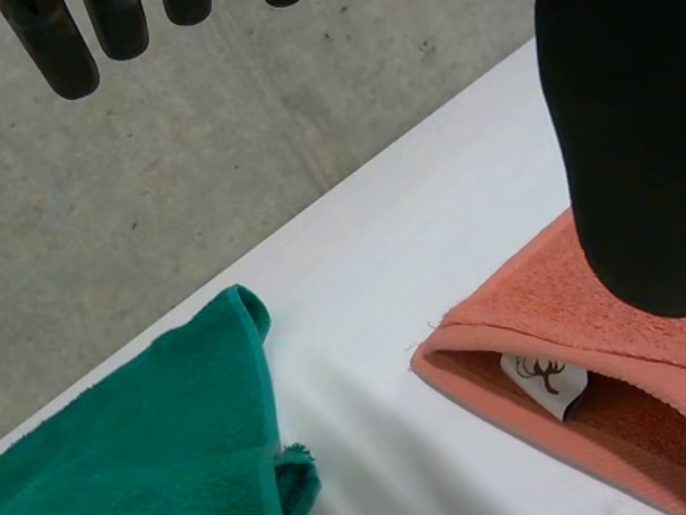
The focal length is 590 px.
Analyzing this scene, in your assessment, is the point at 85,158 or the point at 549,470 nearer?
the point at 549,470

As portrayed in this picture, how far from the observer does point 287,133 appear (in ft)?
2.025

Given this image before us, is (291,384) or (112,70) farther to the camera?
(112,70)

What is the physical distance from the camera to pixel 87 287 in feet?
1.866

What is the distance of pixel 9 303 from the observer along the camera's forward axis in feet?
1.766

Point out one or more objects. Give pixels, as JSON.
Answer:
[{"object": "green cloth", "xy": [120, 464]}]

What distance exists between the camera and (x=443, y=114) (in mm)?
651

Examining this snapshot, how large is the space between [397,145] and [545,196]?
25.6 centimetres

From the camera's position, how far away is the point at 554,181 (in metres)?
0.417

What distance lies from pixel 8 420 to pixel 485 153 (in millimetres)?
524

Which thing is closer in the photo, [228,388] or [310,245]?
[228,388]

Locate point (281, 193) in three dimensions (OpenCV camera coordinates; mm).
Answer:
(-68, -70, 633)

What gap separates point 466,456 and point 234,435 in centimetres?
14.0

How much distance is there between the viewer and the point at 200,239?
1.994 feet

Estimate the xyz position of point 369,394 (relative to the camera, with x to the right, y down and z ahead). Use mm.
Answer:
(13, 73, 320)

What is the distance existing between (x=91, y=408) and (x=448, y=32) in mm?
542

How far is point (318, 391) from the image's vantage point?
341 mm

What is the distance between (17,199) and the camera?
51.8 cm
